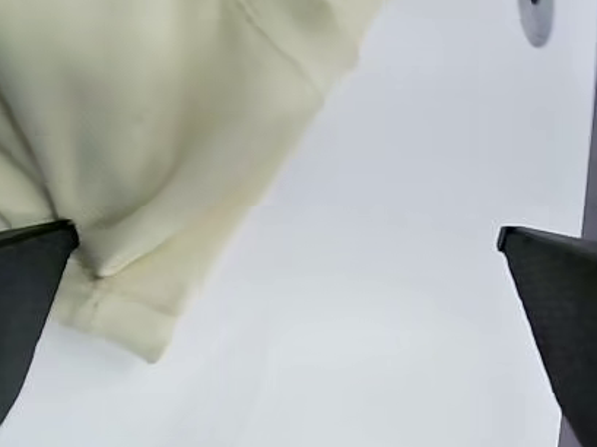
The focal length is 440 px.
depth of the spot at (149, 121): 97 mm
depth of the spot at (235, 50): 110 mm
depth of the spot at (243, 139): 112 mm
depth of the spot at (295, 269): 143 mm
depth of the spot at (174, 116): 101 mm
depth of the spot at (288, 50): 121 mm
